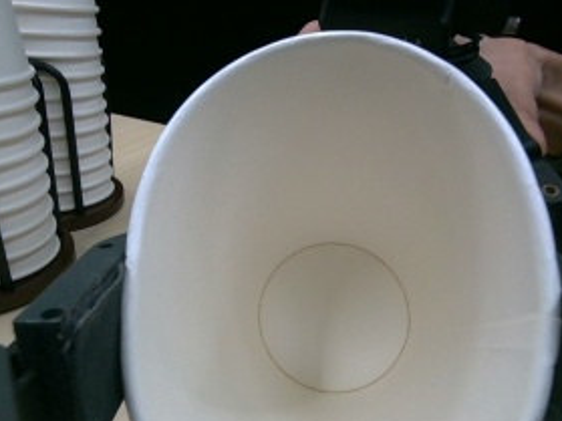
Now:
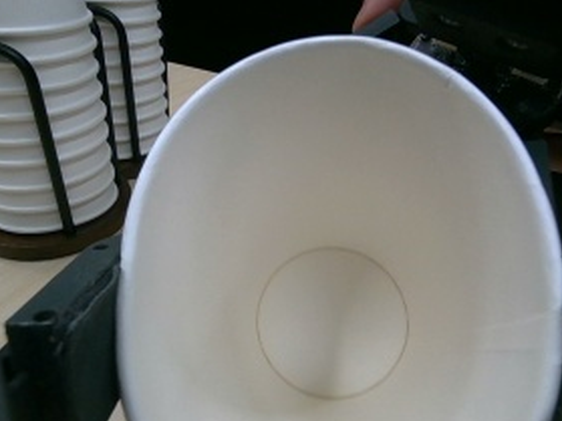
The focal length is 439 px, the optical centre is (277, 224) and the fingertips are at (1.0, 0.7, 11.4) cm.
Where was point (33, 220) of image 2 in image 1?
out of view
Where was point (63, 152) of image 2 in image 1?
[1, 205]
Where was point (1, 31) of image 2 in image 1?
out of view
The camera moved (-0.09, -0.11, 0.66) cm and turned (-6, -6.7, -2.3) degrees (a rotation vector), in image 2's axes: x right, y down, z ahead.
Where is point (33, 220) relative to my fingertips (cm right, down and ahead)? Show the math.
Match in image 1: out of view, so can't triangulate
Estimated depth ≈ 27.0 cm
Right of the camera ≈ -15.2 cm
Down from the camera ≈ -0.2 cm
Offset = (right, down, depth) - fingertips = (-15.2, -0.2, 27.0) - (1.0, 0.7, 11.4) = (-16.2, -0.9, 15.6) cm
Would closing now pinch that exact spot? no
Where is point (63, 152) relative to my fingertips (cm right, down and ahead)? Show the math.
Match in image 1: (1, 205)
Lens distortion: small
Without the rotation = (1, 205) rotated by (6, 6.7, 2.3) degrees = (67, 152)
Disparity in x = 67 - 63 = 4 px, too small to triangulate
Estimated depth ≈ 25.5 cm
Right of the camera ≈ -12.6 cm
Down from the camera ≈ -4.2 cm
Offset = (right, down, depth) - fingertips = (-12.6, -4.2, 25.5) - (1.0, 0.7, 11.4) = (-13.6, -4.9, 14.1) cm
Would closing now pinch that exact spot? no
